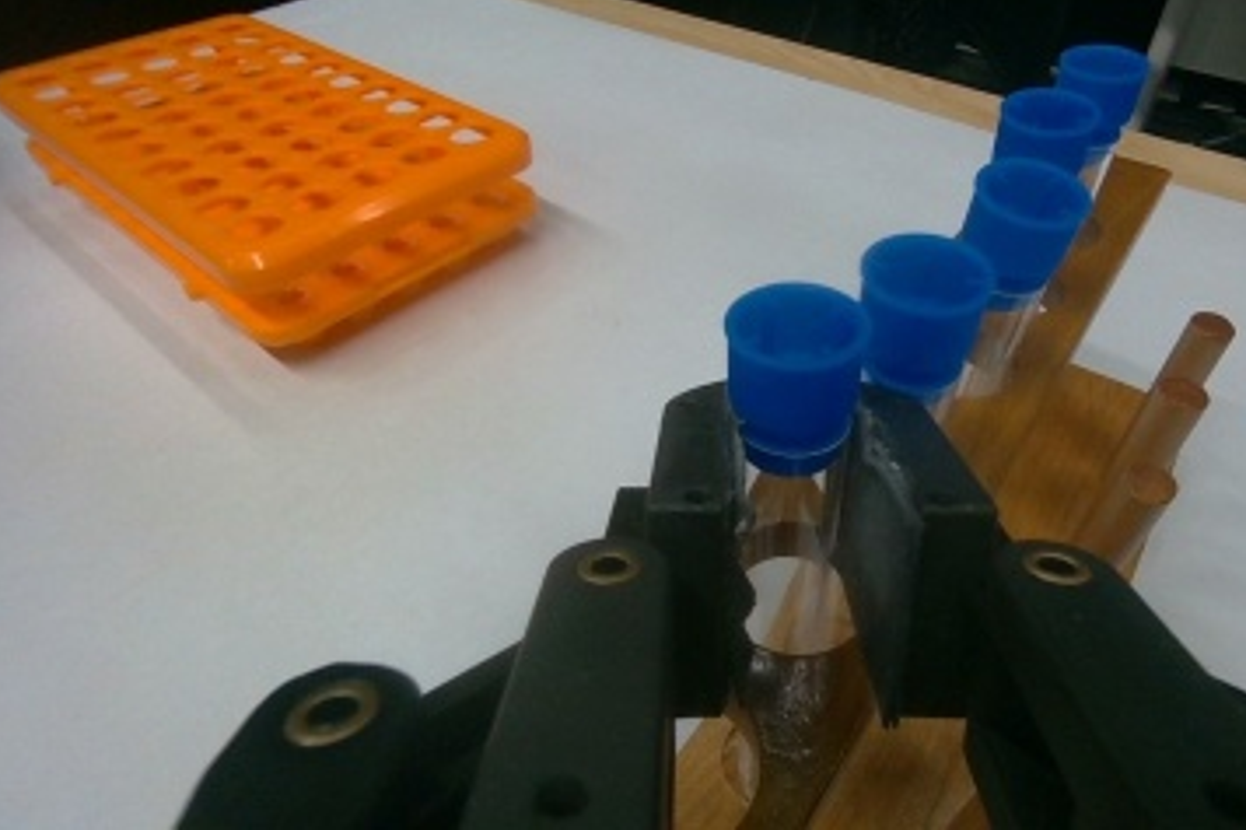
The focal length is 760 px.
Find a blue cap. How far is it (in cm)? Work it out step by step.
Location: (792, 323)
Opposite edges: (798, 285), (798, 474)
Apparent size = 474 − 285 = 189 px
Real size ≈ 2.0 cm
Depth = focal length × real size / apparent size = 760 × 2.0 / 189 = 8.0 cm
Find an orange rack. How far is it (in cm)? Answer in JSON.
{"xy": [309, 180], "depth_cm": 27.8}
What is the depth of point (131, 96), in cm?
33.4
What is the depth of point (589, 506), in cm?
22.7
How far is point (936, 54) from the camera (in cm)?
197.7
